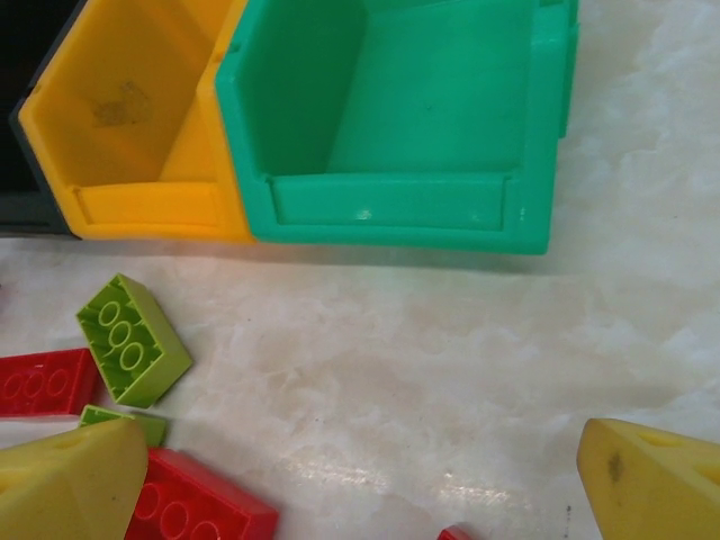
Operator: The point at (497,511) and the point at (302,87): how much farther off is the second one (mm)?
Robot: 57 millimetres, approximately.
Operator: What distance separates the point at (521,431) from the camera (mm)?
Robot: Roughly 155 millimetres.
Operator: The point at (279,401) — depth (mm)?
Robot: About 193 millimetres from the camera.
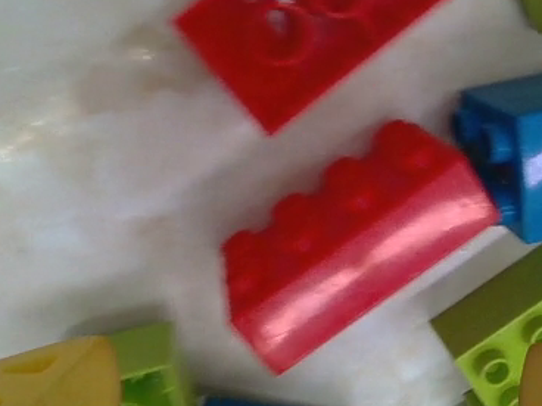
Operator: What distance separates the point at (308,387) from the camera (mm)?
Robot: Roughly 177 millimetres.
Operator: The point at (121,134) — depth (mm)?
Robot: About 144 millimetres from the camera.
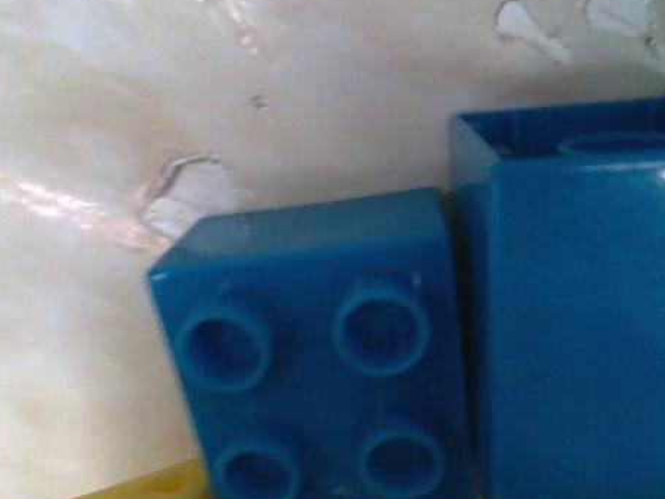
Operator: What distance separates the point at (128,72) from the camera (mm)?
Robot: Roughly 73 millimetres.
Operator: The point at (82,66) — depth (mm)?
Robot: About 73 millimetres from the camera.
